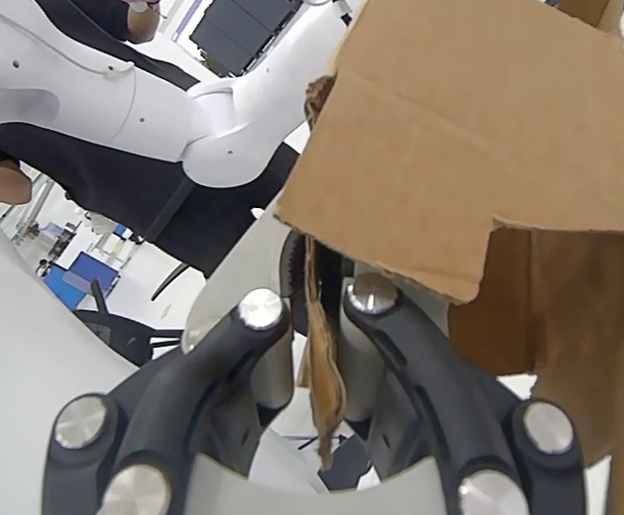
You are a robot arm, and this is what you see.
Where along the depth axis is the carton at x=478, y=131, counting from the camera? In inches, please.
About 3.6 in from the camera.
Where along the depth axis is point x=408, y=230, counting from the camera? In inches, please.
About 3.2 in from the camera.
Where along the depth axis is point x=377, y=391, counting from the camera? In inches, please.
About 3.4 in from the camera.
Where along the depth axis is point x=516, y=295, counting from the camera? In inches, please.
About 5.7 in from the camera.
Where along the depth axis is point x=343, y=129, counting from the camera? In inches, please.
About 3.4 in from the camera.
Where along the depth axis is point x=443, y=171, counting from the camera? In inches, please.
About 3.4 in from the camera.
